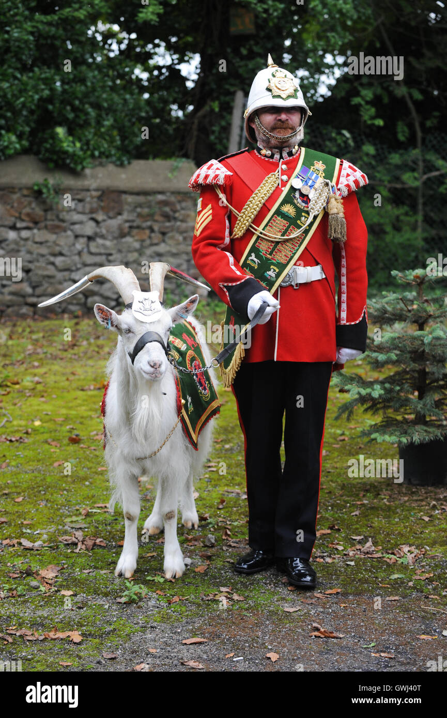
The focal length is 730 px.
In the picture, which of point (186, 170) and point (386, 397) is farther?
point (186, 170)

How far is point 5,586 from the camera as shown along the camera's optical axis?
356cm

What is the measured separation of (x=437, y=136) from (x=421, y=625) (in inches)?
371

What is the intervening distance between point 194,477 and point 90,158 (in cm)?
713

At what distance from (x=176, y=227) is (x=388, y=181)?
3.24 meters

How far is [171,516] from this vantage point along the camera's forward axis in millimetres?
3777

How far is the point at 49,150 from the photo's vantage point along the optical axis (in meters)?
10.2

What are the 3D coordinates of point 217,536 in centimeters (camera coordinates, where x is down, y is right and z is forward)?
(104, -4, 428)

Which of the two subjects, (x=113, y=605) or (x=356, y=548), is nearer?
(x=113, y=605)

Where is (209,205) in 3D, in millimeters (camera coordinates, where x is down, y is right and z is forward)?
(-727, -68, 3445)

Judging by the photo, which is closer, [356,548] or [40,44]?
[356,548]

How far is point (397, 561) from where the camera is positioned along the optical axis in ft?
12.6

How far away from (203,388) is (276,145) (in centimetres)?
140

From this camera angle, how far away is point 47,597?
346 centimetres

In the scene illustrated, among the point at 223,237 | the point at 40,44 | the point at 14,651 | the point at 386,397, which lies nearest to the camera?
the point at 14,651

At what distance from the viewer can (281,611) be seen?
10.9 feet

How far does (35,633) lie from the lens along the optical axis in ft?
10.2

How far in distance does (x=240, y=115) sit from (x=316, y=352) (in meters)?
7.79

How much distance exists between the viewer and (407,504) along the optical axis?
4664 mm

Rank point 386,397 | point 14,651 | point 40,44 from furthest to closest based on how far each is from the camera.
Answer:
1. point 40,44
2. point 386,397
3. point 14,651

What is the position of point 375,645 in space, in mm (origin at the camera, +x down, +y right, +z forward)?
(1179, 627, 2998)

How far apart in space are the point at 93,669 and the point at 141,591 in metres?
0.70

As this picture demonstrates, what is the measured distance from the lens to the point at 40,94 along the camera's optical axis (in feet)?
32.8
